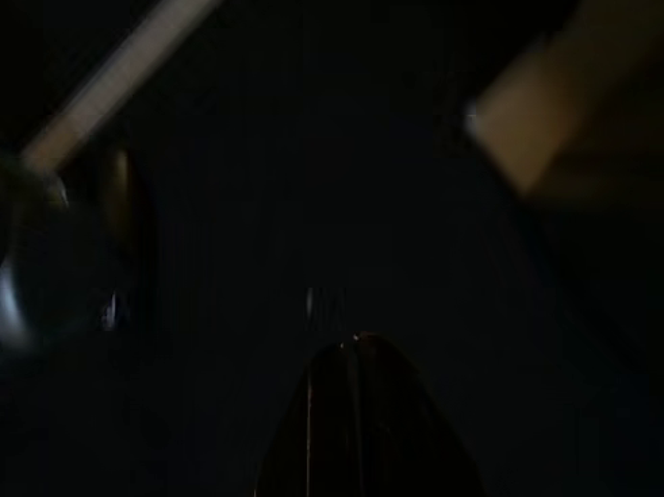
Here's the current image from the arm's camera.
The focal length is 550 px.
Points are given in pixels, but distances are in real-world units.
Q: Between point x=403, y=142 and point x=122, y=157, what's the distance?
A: Approx. 31.7cm
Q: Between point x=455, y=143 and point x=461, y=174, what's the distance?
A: Approx. 3.6cm
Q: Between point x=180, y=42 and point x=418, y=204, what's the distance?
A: Approx. 31.5cm
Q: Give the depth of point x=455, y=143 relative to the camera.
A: Approx. 62.4cm
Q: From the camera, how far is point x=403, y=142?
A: Approx. 61.3cm
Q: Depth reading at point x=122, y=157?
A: Approx. 61.1cm
